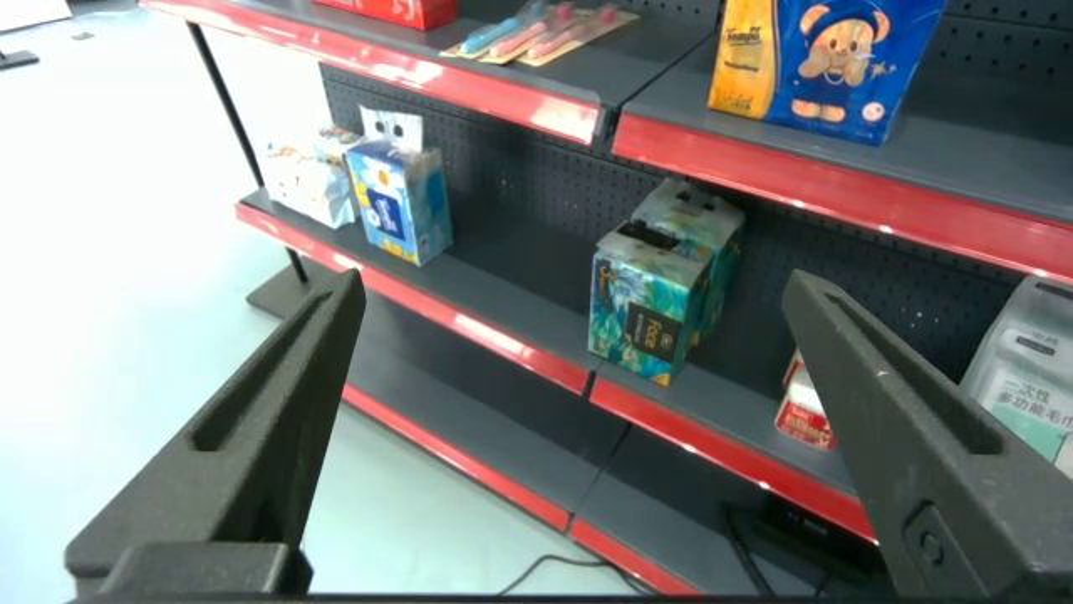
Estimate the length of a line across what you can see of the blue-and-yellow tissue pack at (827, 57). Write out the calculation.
True size: about 15.2 cm
Edges: (721, 38), (912, 73)
Apparent size = sqrt((912 - 721)^2 + (73 - 38)^2) = 194 px
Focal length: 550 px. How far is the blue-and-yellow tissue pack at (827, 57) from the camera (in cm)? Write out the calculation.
Distance from the camera = focal length * true size / apparent size = 550 * 15.2 / 194 = 43.1 cm
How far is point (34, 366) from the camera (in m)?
1.43
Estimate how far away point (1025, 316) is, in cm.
64.5
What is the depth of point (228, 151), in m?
2.20
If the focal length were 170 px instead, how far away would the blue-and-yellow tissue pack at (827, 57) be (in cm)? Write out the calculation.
Distance from the camera = focal length * true size / apparent size = 170 * 15.2 / 194 = 13.3 cm
